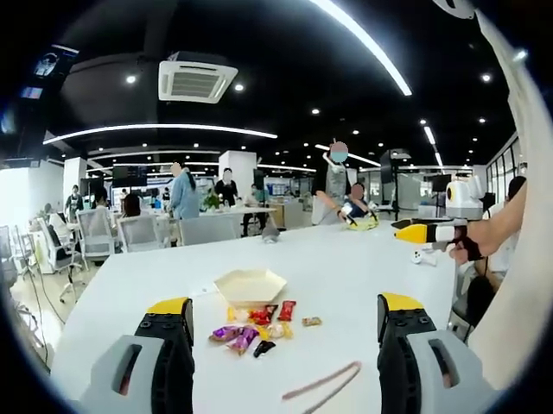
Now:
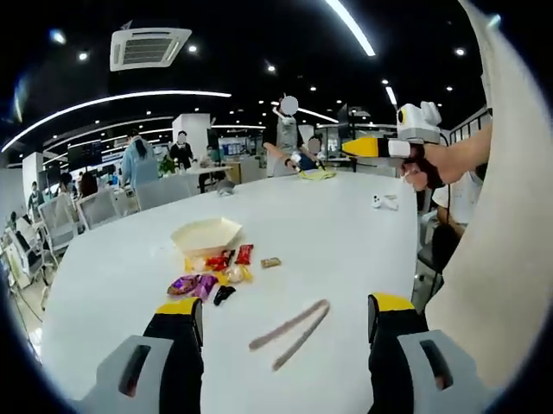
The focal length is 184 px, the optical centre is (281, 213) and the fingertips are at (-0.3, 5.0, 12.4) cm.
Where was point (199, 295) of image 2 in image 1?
[240, 346]
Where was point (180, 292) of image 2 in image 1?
[220, 340]
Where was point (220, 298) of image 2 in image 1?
[260, 351]
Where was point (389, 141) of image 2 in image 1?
[437, 227]
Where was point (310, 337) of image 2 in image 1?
[339, 393]
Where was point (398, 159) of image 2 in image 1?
[443, 242]
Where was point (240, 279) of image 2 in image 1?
[281, 335]
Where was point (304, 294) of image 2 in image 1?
[339, 355]
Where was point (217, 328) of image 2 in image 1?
[254, 378]
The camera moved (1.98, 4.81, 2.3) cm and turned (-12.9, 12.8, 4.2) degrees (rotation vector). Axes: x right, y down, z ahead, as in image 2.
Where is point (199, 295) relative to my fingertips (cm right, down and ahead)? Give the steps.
In image 1: (240, 346)
Lens distortion: too large to triangulate
Depth by eye ≈ 27.4 cm
Right of the camera ≈ -14.3 cm
Down from the camera ≈ 14.3 cm
From the fingertips = (right, down, depth) - fingertips = (-14.3, 14.3, 27.4) - (-0.3, 5.0, 12.4) = (-14.0, 9.3, 15.0) cm
Between the fingers? no
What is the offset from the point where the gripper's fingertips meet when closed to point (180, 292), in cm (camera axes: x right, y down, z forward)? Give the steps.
In image 1: (220, 340)
Lens distortion: too large to triangulate
Depth by eye ≈ 28.3 cm
Right of the camera ≈ -19.0 cm
Down from the camera ≈ 14.9 cm
From the fingertips = (right, down, depth) - fingertips = (-19.0, 14.9, 28.3) - (-0.3, 5.0, 12.4) = (-18.7, 9.9, 15.9) cm
Between the fingers? no
